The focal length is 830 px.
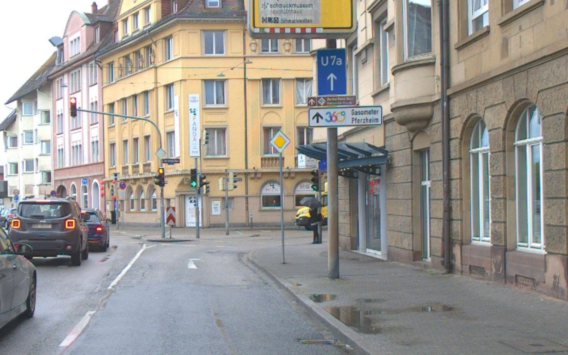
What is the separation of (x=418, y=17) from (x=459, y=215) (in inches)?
216

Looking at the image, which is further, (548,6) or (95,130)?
(95,130)

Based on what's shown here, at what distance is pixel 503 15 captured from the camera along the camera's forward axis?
47.4 ft

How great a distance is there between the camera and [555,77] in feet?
40.7

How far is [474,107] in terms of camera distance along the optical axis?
15794 mm

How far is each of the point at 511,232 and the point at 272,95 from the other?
145 feet

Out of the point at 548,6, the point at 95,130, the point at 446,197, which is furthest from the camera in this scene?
the point at 95,130

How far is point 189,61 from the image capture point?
187 ft

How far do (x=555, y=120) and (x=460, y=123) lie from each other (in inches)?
164

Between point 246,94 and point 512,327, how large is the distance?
47797 mm

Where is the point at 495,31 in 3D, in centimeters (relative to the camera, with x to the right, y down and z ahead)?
(368, -242, 1480)

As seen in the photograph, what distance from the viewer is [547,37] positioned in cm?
1277

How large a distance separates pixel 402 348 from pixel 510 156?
20.2 ft

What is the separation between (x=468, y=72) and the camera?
635 inches

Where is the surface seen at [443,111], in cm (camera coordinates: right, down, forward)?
(322, -126, 1710)

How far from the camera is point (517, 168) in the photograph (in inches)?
562

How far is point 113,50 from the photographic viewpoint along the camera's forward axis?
6698 centimetres

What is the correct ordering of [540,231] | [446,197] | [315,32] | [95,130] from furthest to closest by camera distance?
1. [95,130]
2. [446,197]
3. [315,32]
4. [540,231]

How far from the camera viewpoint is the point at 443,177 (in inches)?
694

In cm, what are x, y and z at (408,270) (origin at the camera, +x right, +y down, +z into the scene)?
(269, 193, 1816)

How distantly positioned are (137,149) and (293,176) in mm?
14113

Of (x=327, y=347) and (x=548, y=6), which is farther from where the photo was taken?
(x=548, y=6)

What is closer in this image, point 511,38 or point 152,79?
point 511,38
